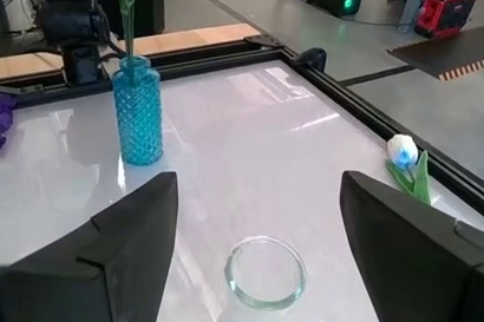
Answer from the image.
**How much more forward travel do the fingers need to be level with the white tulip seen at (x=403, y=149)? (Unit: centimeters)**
35.9 centimeters.

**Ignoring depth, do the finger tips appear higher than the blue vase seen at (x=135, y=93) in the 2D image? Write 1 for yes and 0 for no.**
0.

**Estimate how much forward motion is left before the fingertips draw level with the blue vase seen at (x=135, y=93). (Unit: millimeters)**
324 millimeters.

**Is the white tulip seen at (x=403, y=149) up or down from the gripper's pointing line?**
Down.

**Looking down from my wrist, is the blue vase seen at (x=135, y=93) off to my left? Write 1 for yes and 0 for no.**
1

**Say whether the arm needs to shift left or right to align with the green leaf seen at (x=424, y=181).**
Right.

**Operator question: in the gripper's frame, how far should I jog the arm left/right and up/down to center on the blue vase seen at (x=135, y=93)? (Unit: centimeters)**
Left 11.0 centimeters; down 6.3 centimeters.

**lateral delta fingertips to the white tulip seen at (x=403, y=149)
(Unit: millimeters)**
Right 225 millimeters.

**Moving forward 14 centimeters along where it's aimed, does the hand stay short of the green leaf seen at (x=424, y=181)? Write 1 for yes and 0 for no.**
1

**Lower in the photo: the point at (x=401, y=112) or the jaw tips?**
The jaw tips.

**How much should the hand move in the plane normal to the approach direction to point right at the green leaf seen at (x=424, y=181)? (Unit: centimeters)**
Right 23.2 centimeters; down 16.7 centimeters.

